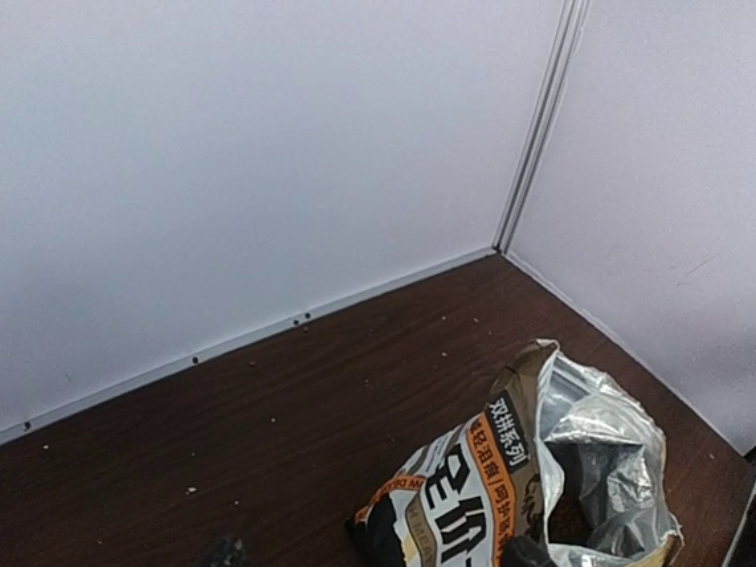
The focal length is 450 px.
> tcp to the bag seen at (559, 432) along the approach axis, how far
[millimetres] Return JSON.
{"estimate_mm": 181}
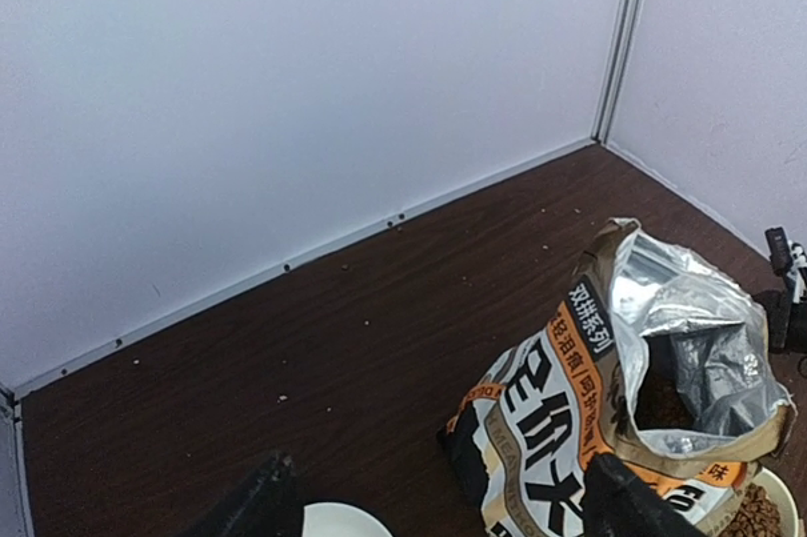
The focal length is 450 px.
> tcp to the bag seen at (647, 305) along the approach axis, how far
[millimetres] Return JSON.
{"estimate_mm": 170}
